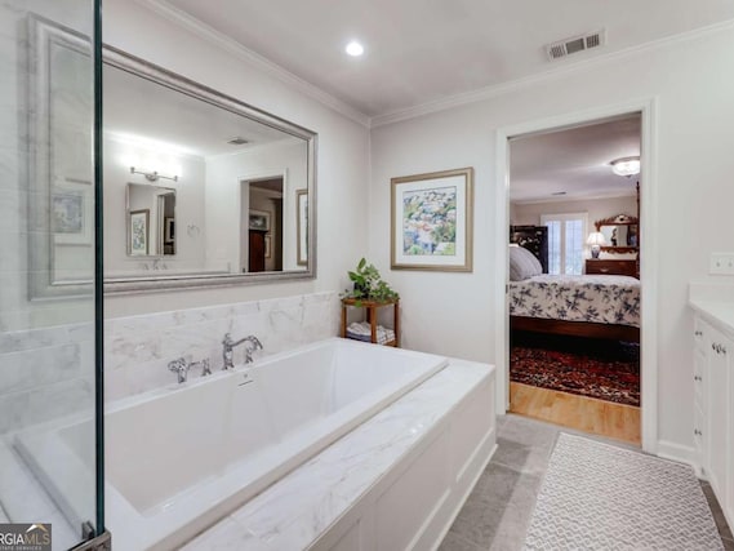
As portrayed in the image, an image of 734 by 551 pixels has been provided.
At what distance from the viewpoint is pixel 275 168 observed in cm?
245

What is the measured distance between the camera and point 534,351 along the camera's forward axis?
4.15 m

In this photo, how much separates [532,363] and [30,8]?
164 inches

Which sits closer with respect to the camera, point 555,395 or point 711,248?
point 711,248

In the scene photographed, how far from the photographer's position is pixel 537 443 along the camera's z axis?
7.27 feet

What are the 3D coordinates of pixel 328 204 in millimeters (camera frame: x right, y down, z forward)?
(-291, -545, 2816)

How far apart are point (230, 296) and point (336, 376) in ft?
2.87

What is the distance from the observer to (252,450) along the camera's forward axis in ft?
6.39

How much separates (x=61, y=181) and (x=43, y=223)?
0.25m

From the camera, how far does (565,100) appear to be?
2.33 meters

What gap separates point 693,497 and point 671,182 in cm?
162

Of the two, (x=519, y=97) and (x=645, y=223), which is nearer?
(x=645, y=223)

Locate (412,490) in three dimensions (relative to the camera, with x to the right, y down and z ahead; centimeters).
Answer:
(16, 77, 129)

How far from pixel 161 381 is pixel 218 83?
1.62 metres

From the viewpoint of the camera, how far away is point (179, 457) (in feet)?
5.43

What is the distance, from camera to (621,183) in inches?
238

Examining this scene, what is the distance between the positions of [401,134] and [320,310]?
162 centimetres

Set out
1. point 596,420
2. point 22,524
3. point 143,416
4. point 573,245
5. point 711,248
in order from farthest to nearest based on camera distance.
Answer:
point 573,245, point 596,420, point 711,248, point 143,416, point 22,524

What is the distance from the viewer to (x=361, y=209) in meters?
3.17

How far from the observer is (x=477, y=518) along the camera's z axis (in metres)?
1.60

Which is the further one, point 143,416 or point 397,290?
point 397,290

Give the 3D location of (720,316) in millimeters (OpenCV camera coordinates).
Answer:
(1514, 176, 1497)

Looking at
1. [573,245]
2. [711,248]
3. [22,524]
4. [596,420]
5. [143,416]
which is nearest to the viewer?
[22,524]
